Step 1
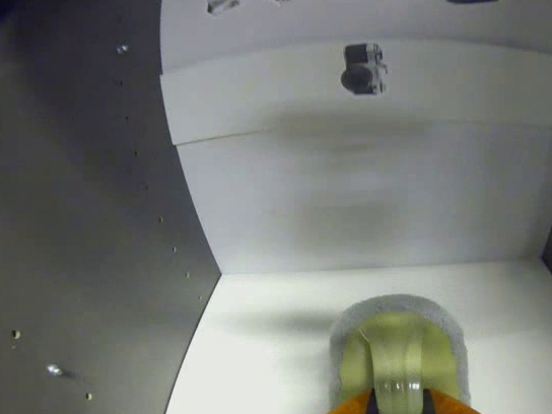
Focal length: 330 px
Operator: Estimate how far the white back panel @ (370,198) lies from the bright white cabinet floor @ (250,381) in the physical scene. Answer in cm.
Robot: 20.6cm
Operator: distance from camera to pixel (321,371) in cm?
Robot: 23.0cm
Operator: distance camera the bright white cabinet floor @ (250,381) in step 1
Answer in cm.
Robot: 24.0cm
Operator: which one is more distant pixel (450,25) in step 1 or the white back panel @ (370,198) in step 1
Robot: The white back panel @ (370,198) in step 1
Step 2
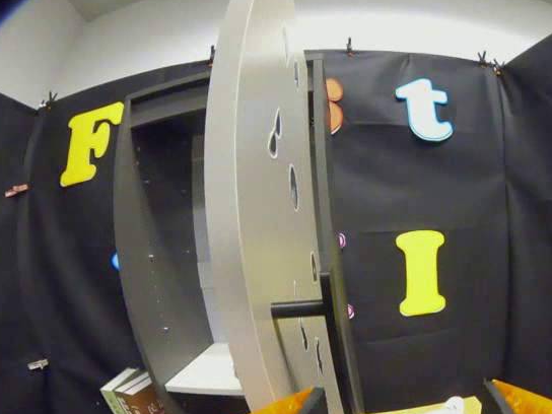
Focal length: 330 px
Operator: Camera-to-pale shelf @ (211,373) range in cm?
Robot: 62.6cm
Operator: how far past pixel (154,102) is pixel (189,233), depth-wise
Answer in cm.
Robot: 21.0cm
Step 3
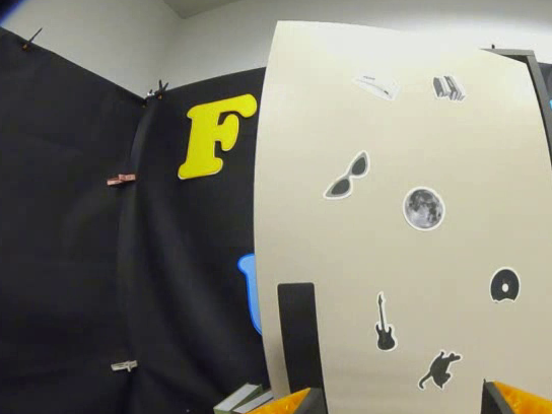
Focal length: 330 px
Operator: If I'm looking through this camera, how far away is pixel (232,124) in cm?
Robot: 95.9cm
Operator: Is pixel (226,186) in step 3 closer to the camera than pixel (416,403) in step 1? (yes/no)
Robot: No
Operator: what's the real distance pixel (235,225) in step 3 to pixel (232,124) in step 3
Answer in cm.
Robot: 34.1cm
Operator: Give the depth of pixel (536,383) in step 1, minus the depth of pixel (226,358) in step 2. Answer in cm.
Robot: -55.0cm
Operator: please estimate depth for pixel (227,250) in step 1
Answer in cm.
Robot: 35.0cm
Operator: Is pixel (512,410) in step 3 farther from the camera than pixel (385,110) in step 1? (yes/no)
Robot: No
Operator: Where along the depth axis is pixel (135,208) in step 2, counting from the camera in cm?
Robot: 64.3cm
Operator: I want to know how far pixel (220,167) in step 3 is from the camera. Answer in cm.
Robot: 94.3cm
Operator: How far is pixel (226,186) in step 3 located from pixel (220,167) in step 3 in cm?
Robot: 7.1cm
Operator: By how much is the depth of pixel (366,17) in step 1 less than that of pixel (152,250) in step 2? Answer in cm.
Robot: 47.6cm
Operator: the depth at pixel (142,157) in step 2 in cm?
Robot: 67.6cm
